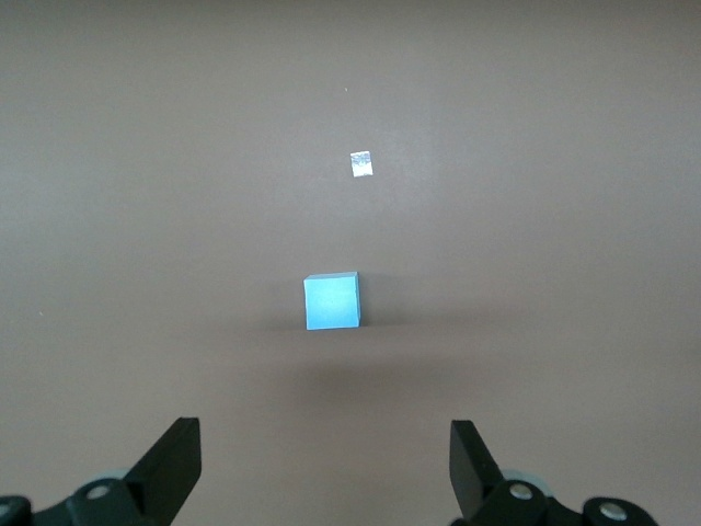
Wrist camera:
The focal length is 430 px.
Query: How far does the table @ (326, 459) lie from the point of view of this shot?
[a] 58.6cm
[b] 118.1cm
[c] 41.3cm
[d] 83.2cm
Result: [a] 58.6cm
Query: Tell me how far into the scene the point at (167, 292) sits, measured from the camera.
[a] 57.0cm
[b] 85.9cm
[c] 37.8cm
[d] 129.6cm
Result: [a] 57.0cm
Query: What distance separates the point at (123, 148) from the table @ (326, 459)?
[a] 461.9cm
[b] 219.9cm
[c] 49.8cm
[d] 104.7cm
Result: [c] 49.8cm
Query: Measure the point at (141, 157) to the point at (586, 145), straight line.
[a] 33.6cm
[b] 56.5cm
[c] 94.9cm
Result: [b] 56.5cm
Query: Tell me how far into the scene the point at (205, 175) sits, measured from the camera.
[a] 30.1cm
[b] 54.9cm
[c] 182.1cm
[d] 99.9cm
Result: [b] 54.9cm
